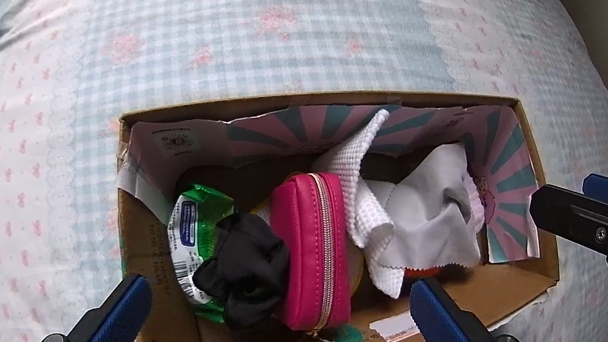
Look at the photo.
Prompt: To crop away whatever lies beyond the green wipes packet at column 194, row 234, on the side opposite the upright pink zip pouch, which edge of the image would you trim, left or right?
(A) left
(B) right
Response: (A)

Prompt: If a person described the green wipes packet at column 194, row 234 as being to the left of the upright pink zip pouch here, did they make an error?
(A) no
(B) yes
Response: (A)

